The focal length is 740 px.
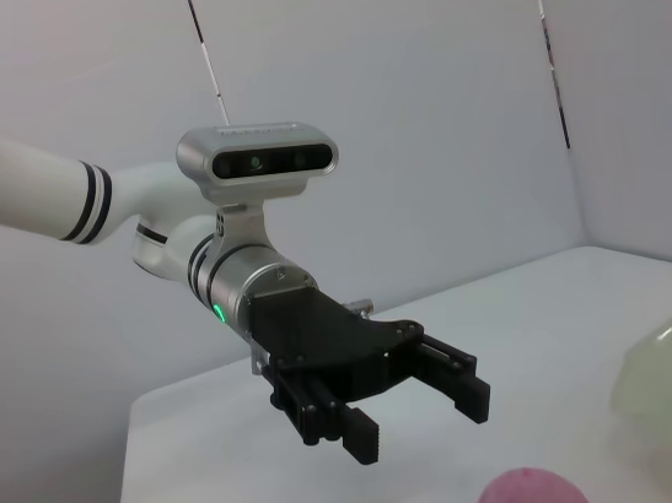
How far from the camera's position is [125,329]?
34.78 inches

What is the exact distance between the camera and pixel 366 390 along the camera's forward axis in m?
0.375

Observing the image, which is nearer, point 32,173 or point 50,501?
point 32,173

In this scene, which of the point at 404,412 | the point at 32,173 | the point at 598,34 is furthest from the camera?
the point at 598,34

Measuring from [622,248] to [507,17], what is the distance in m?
0.311

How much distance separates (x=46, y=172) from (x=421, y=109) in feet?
1.633

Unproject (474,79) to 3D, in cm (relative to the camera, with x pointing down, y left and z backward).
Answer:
(-21.0, -16.9, -91.1)

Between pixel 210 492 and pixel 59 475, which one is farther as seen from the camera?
pixel 59 475

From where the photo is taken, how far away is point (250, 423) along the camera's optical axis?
2.274 feet

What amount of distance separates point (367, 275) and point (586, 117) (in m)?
0.326

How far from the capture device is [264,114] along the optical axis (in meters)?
0.880

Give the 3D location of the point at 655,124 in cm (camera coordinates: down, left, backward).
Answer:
(-13.2, -33.1, -77.2)

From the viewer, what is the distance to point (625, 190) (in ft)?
2.808

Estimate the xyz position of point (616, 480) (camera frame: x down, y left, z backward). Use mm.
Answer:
(140, -171, -450)

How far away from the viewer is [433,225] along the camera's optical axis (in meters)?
0.942

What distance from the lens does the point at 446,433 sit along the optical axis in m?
0.568

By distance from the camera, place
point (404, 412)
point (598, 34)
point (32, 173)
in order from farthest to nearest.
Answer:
point (598, 34) → point (404, 412) → point (32, 173)

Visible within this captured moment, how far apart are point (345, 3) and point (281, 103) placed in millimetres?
136

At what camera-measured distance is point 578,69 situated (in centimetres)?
87.4

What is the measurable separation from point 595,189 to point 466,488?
0.541m

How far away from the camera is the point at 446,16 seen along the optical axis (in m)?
0.891

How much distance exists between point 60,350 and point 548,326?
0.549 m

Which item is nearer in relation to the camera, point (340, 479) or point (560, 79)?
point (340, 479)
